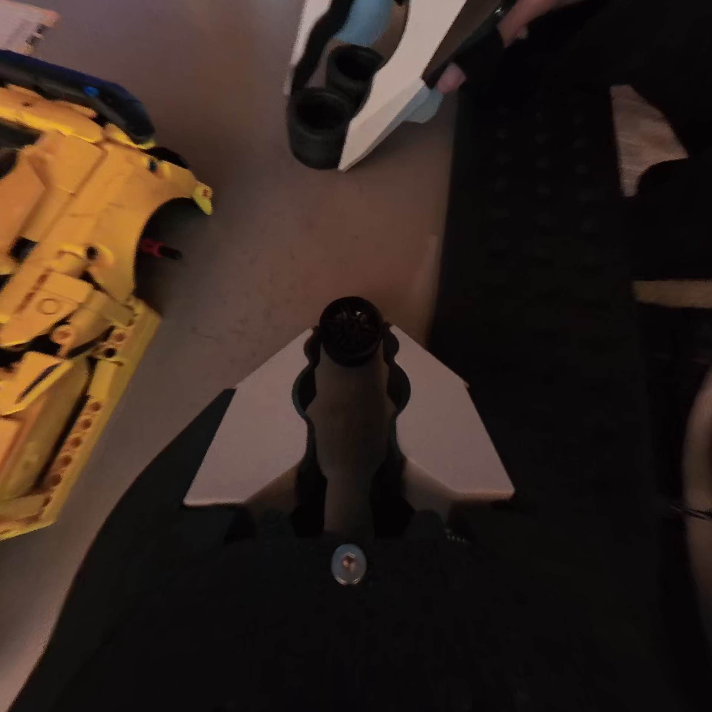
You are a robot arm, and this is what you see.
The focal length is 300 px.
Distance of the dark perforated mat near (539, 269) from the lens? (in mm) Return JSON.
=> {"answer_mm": 160}
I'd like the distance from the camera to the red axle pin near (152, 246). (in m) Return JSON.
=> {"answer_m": 0.149}
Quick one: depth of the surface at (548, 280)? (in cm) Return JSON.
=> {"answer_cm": 15.8}
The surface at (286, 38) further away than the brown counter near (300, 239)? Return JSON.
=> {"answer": true}
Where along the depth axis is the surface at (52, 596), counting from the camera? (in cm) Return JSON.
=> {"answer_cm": 12.1}
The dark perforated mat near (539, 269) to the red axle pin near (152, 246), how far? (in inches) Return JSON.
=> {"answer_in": 7.9}
